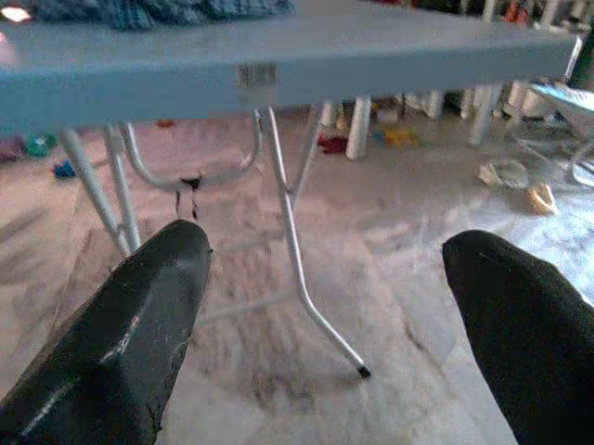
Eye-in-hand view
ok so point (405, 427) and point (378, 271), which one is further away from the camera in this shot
point (378, 271)

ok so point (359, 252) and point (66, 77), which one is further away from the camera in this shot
point (359, 252)

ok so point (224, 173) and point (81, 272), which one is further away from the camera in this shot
point (81, 272)

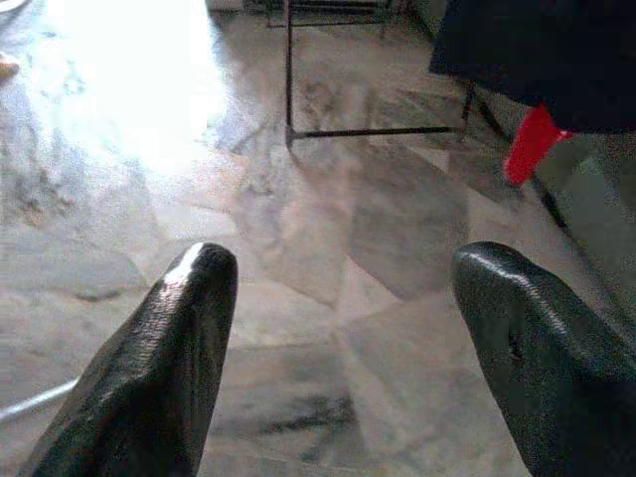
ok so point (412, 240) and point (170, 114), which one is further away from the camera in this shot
point (170, 114)

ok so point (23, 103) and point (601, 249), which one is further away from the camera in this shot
point (23, 103)

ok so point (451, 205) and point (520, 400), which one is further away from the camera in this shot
point (451, 205)

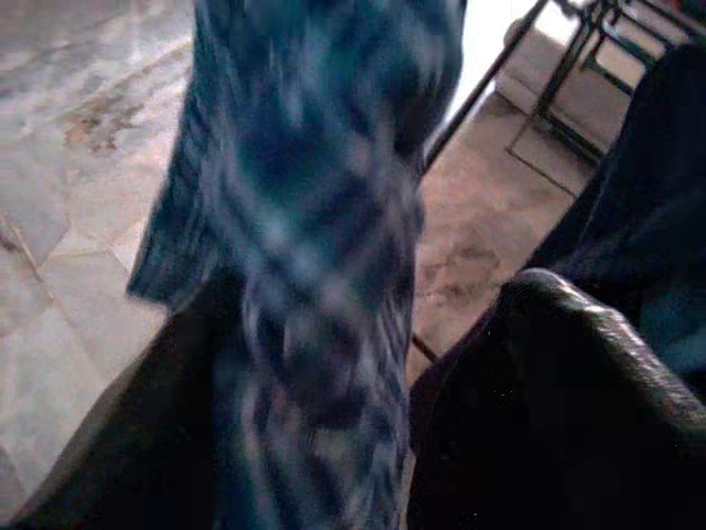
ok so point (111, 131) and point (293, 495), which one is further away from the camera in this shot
point (111, 131)

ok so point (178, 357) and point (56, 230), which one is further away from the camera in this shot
point (56, 230)

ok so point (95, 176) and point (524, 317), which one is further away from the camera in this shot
point (95, 176)

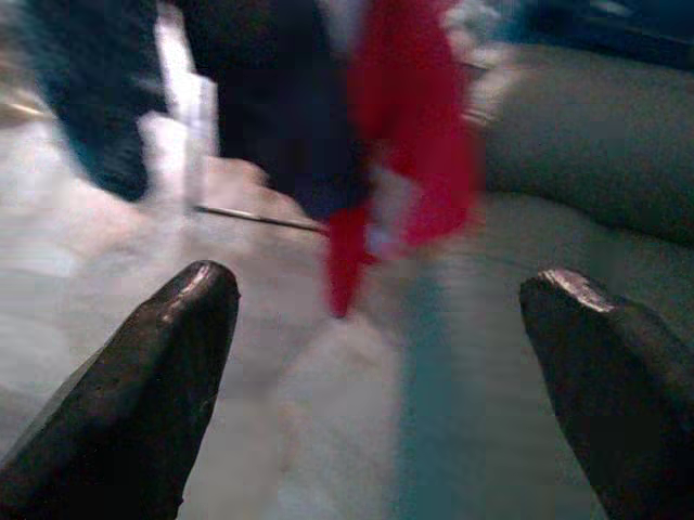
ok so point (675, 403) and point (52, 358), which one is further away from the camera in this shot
point (52, 358)

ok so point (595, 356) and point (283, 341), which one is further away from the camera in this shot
point (283, 341)

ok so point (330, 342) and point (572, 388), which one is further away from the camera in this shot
point (330, 342)

